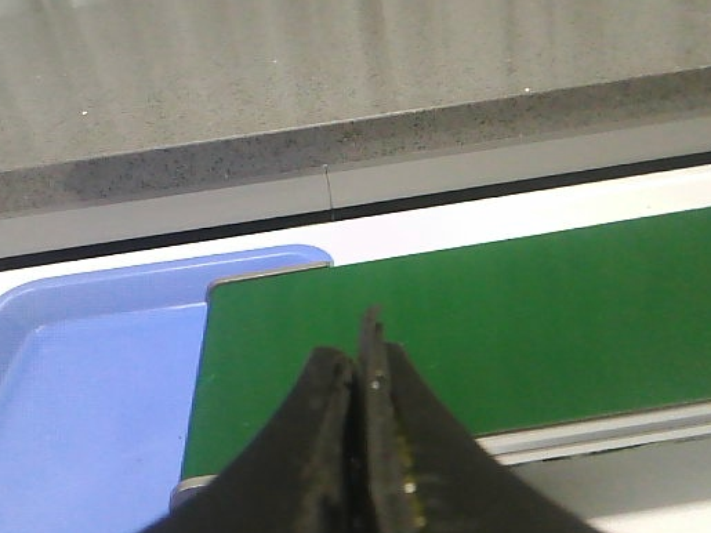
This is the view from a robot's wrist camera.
[request] I'm trying to figure out if point x=158, y=379 or point x=472, y=182 is closer to the camera. Which?
a: point x=158, y=379 b: point x=472, y=182
[reply] a
[request] When you look at this picture and think about how far things are from the camera, which would you say is nearer, point x=337, y=474 or point x=459, y=196?
a: point x=337, y=474 b: point x=459, y=196
[reply] a
[request] Report the depth value at point x=127, y=213.
a: 23.6 inches b: 40.7 inches
[reply] a
